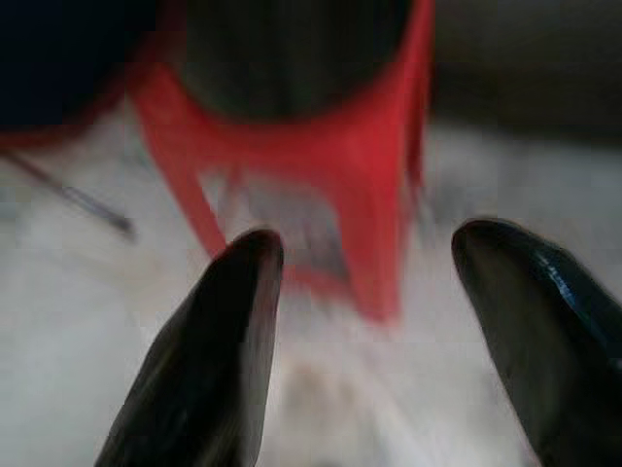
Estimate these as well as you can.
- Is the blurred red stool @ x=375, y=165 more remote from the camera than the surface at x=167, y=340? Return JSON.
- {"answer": true}
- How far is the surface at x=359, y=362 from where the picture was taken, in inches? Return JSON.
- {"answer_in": 25.9}
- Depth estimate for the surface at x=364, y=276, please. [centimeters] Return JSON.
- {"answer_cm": 48.8}
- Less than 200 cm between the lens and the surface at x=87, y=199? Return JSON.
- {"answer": true}
